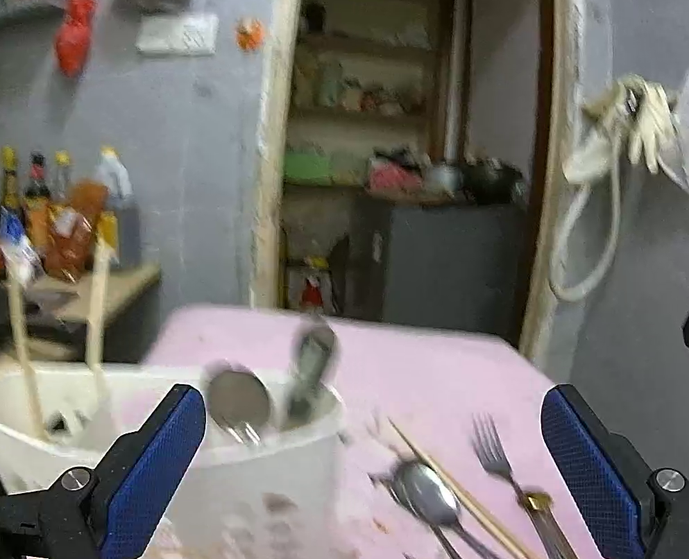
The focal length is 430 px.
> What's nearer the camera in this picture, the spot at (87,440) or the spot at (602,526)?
the spot at (602,526)
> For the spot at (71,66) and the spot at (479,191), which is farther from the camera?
the spot at (479,191)
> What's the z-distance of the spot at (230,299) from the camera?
about 36.7in
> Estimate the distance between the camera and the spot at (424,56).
about 80.5in
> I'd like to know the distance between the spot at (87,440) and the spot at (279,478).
about 3.8in
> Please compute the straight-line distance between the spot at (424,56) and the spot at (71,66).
about 72.9in
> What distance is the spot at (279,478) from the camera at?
about 6.3in
